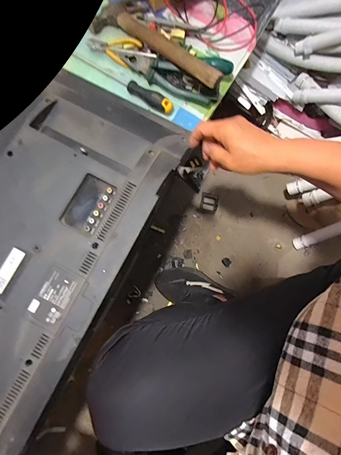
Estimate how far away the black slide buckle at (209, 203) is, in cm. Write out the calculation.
Edges: (211, 193), (204, 214)
True size across the line of sight ≈ 6.5 cm
Size in the image = √((211 - 204)² + (214 - 193)²) = 22 px
Focal length ≈ 270 px
Depth = focal length × true size / size in the image = 270 × 6.5 / 22 = 79.8 cm
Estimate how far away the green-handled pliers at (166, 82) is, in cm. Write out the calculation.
Edges: (123, 56), (217, 100)
True size across the line of sight ≈ 20.5 cm
Size in the image = √((217 - 123)² + (100 - 56)²) = 104 px
Depth = focal length × true size / size in the image = 270 × 20.5 / 104 = 53.2 cm
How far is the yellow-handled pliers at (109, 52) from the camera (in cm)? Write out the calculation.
Edges: (87, 43), (126, 66)
True size across the line of sight ≈ 9.1 cm
Size in the image = √((126 - 87)² + (66 - 43)²) = 45 px
Depth = focal length × true size / size in the image = 270 × 9.1 / 45 = 54.6 cm
